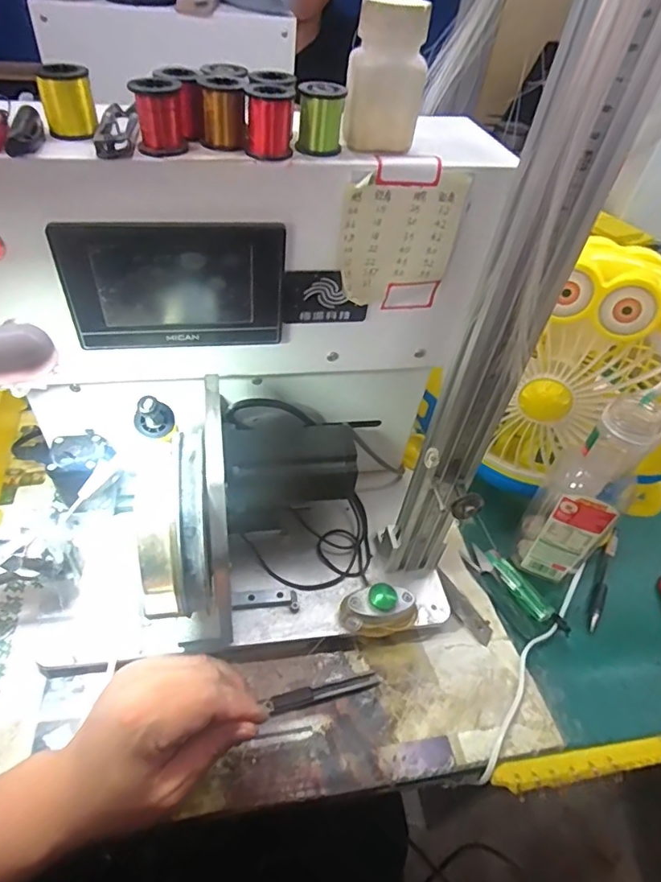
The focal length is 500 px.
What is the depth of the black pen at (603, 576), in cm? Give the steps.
Opposite edges: (614, 531), (592, 634)
Actual span across the view ≈ 10.4 cm
Span in the image = sqrt((614 - 592)^2 + (634 - 531)^2) = 105 px
Distance from the camera = focal length * actual span / span in the image = 500 * 10.4 / 105 = 49.5 cm
